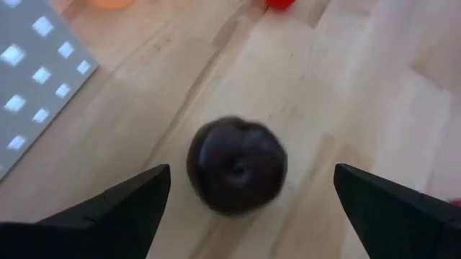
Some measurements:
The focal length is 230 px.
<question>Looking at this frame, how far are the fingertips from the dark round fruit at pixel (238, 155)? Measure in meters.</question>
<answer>0.012 meters</answer>
